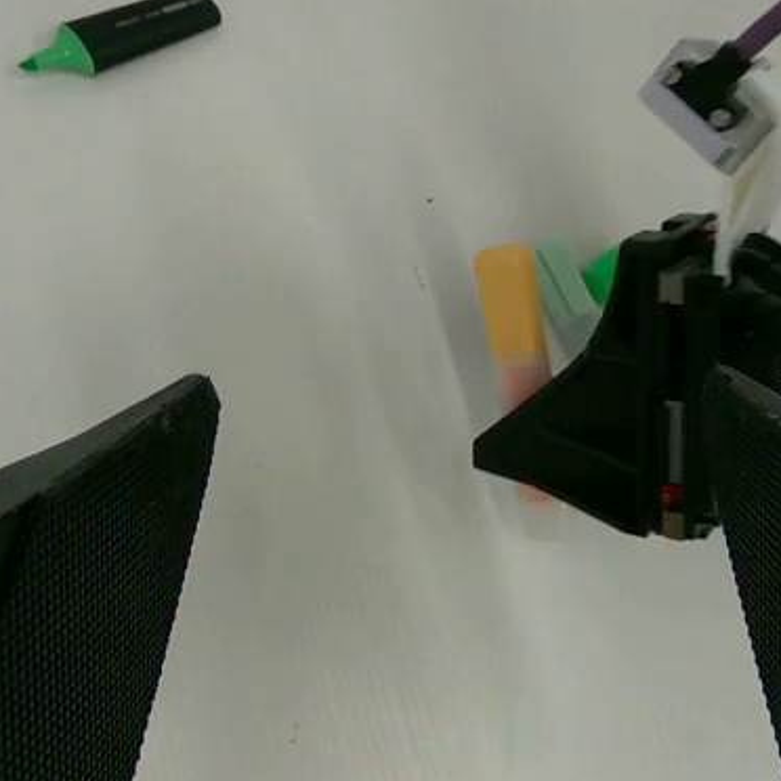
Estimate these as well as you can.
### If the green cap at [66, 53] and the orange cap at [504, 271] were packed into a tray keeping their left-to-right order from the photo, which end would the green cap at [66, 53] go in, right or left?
Left

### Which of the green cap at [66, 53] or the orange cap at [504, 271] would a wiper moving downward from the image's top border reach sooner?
The green cap

